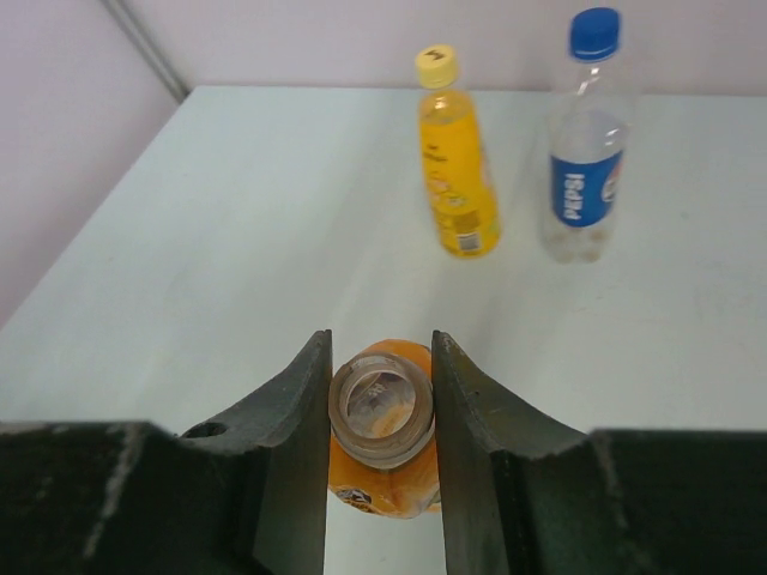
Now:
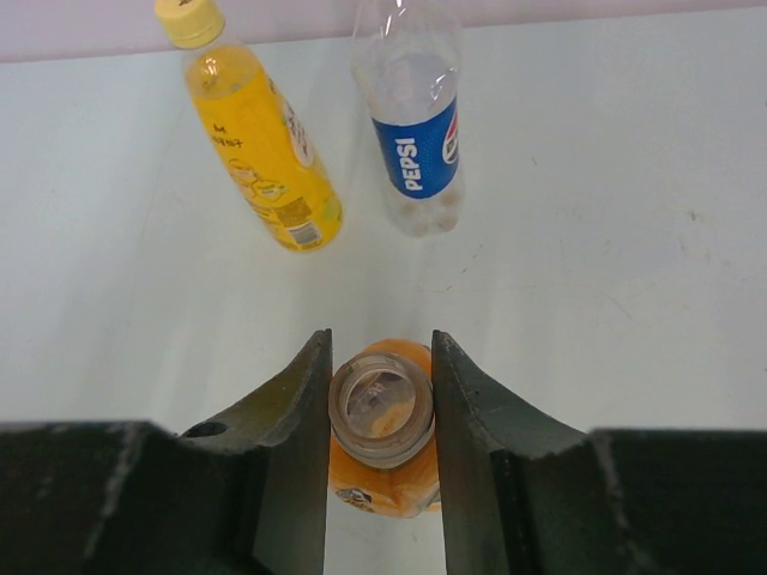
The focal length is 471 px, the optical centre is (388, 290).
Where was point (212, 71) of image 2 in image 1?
[439, 106]
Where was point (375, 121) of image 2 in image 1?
[553, 157]
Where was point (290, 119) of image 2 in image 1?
[483, 148]
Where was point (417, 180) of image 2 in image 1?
[577, 210]
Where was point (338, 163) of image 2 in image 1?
[504, 192]
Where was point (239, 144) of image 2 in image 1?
[443, 161]
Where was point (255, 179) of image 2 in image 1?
[446, 189]
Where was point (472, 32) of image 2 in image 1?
[647, 98]
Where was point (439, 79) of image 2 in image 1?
[611, 132]
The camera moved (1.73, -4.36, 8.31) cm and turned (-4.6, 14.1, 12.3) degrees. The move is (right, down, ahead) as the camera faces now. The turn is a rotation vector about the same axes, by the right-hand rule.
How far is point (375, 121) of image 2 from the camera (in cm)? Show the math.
In image 1: (553, 157)
Lens distortion: small
Corrected for the turn = (553, 157) rotated by (4.6, -14.1, -12.3) degrees = (400, 103)
Parallax in x = 400 - 375 = 25 px
Pixels from centre = 400 - 388 = 12 px
Depth = (focal length * move right - pixels from centre * move ahead) / parallax = (471 * 1.73 - 12 * 8.31) / 25 = (814.83 - 99.72) / 25 = 715.11 / 25 = 28.6 cm
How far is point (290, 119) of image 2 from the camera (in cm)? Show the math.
In image 1: (483, 148)
Lens distortion: small
Corrected for the turn = (483, 148) rotated by (4.6, -14.1, -12.3) degrees = (331, 103)
Parallax in x = 331 - 290 = 41 px
Pixels from centre = 331 - 388 = -57 px
Depth = (focal length * move right - pixels from centre * move ahead) / parallax = (471 * 1.73 - (-57) * 8.31) / 41 = (814.83 - (-473.67)) / 41 = 1288.5 / 41 = 31.4 cm
